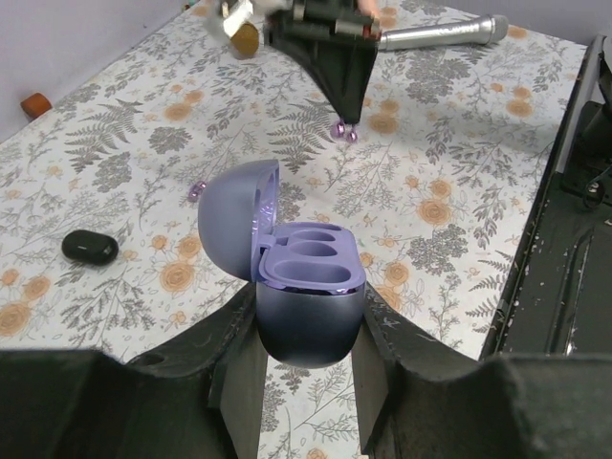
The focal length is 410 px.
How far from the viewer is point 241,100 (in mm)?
653

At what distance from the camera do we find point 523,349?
422mm

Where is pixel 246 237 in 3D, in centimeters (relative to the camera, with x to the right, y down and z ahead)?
(-1.4, 0.2, 9.9)

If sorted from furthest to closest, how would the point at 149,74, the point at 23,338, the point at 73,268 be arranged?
the point at 149,74, the point at 73,268, the point at 23,338

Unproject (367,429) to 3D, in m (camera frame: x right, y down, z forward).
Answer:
(0.015, 0.048, 0.098)

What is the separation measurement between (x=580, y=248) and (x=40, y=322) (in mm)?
631

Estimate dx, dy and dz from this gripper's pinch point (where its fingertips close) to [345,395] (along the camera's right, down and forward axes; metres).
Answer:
(0.038, 0.144, 0.254)

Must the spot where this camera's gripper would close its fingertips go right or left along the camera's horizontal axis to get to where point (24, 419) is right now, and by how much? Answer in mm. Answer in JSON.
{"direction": "left", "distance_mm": 23}

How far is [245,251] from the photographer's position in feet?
0.33

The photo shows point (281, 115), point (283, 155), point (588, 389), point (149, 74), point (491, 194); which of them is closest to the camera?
point (588, 389)

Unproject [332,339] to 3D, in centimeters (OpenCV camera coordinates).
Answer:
(0.6, 2.6, 9.7)

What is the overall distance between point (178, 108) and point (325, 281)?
0.61 m

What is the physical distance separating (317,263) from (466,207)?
1.552ft

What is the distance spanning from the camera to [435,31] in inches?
27.73

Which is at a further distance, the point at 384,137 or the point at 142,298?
the point at 384,137

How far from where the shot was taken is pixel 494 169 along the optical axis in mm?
563

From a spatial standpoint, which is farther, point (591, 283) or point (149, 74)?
point (149, 74)

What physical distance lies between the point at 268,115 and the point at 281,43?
9.88 inches

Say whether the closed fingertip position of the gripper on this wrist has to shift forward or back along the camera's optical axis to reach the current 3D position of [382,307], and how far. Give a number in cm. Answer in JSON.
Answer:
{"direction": "back", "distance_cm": 4.0}

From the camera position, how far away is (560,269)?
47.3cm

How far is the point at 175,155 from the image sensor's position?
1.933 ft

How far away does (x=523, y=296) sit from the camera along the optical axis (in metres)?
0.46

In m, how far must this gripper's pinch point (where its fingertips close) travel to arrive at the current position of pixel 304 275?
0.05

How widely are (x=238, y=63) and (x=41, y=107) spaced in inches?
12.41

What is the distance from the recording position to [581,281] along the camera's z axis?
18.26 inches

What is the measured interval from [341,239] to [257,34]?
663mm

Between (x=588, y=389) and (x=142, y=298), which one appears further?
(x=142, y=298)
